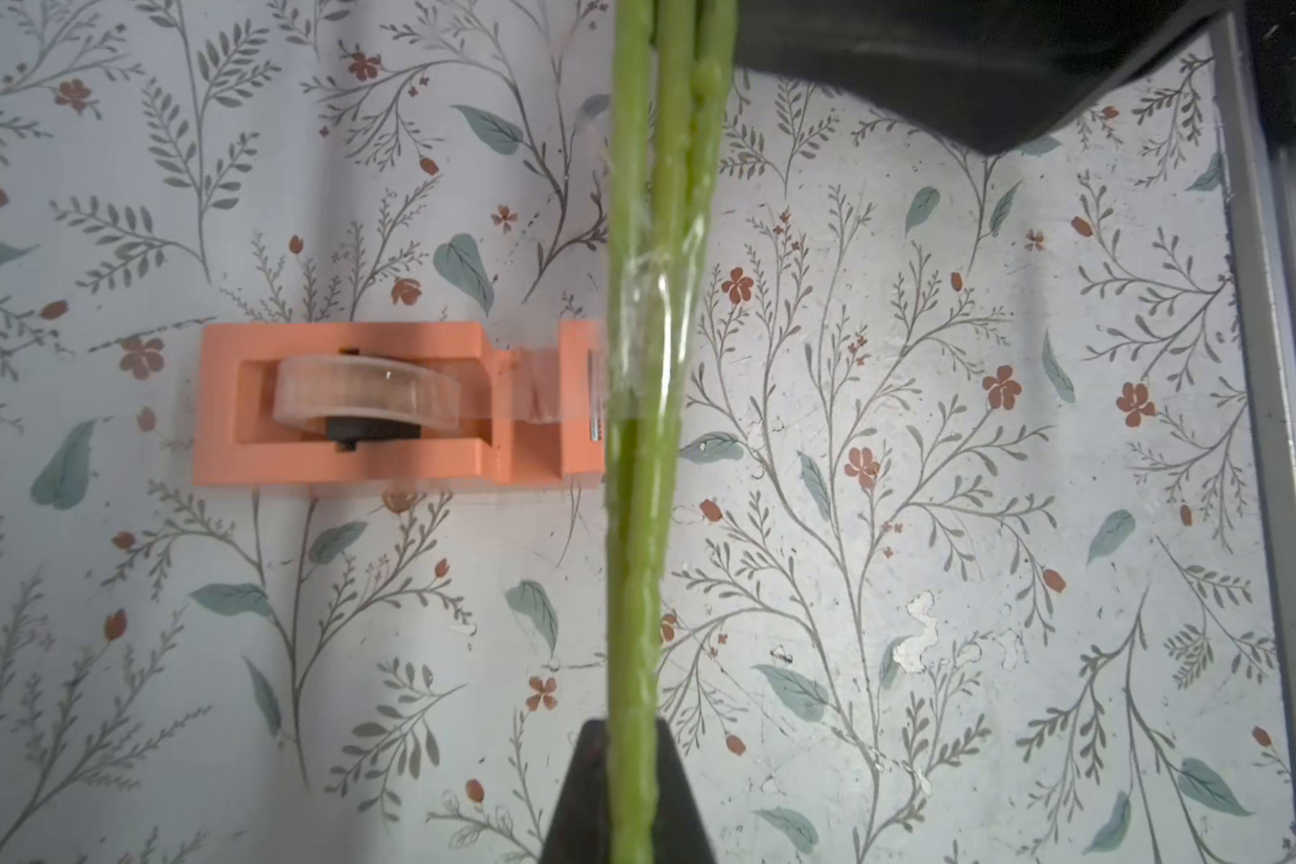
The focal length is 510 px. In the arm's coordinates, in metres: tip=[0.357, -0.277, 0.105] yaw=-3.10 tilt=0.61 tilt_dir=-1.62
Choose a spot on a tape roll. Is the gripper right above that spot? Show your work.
Tape roll: pixel (323, 386)
Where the gripper would land: (621, 635)
Error right in the picture ≈ -0.083 m
Error up in the picture ≈ 0.074 m
Picture right, in the arm's axes = (cos(yaw), sin(yaw)) = (cos(-3.10), sin(-3.10)) = (-0.999, -0.042)
Picture up, in the arm's axes = (-sin(yaw), cos(yaw)) = (0.042, -0.999)
Move = error right × picture right + error up × picture up = -0.083 × (-0.999, -0.042) + 0.074 × (0.042, -0.999) = (0.086, -0.070) m
Goal = tip + move = (0.357, -0.277) + (0.086, -0.070) = (0.443, -0.347) m
Length of the move = √(0.086² + (-0.070)²) = 0.111 m
Lined up (within 0.02 m)? 0.111 ≥ 0.02, so no
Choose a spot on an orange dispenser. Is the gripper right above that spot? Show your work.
Orange dispenser: pixel (507, 428)
Where the gripper would land: (621, 635)
Error right in the picture ≈ -0.035 m
Error up in the picture ≈ 0.066 m
Picture right, in the arm's axes = (cos(yaw), sin(yaw)) = (cos(-3.10), sin(-3.10)) = (-0.999, -0.042)
Picture up, in the arm's axes = (-sin(yaw), cos(yaw)) = (0.042, -0.999)
Move = error right × picture right + error up × picture up = -0.035 × (-0.999, -0.042) + 0.066 × (0.042, -0.999) = (0.038, -0.064) m
Goal = tip + move = (0.357, -0.277) + (0.038, -0.064) = (0.395, -0.341) m
Length of the move = √(0.038² + (-0.064)²) = 0.074 m
Lined up (within 0.02 m)? 0.074 ≥ 0.02, so no
